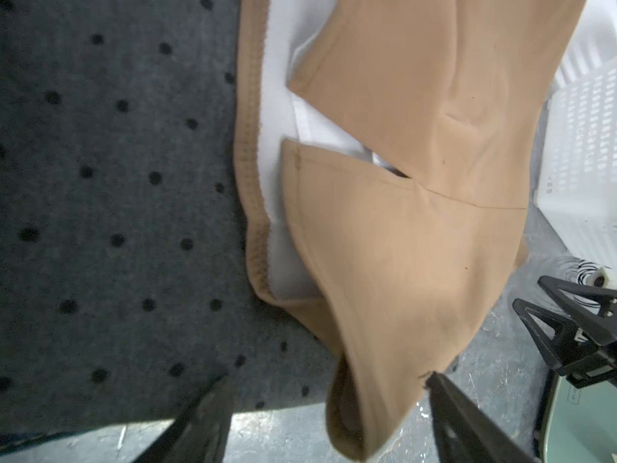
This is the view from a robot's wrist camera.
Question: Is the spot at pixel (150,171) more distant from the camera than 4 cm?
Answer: yep

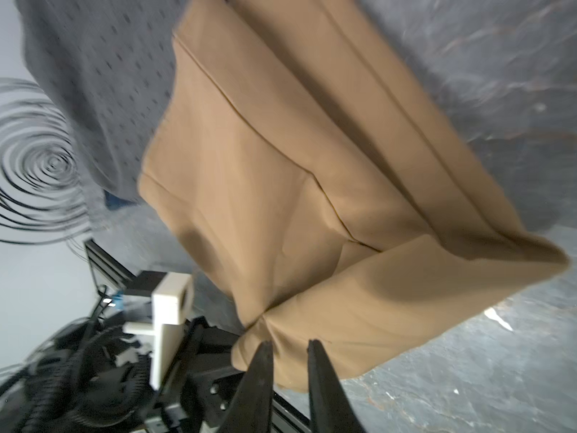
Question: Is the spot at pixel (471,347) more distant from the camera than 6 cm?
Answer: yep

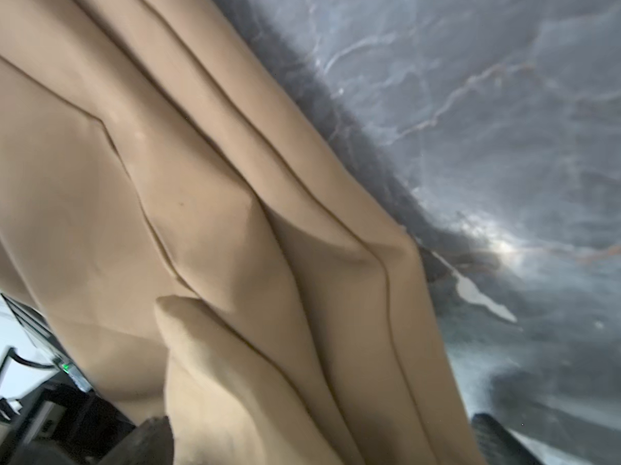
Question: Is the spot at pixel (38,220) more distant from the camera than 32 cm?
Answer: nope

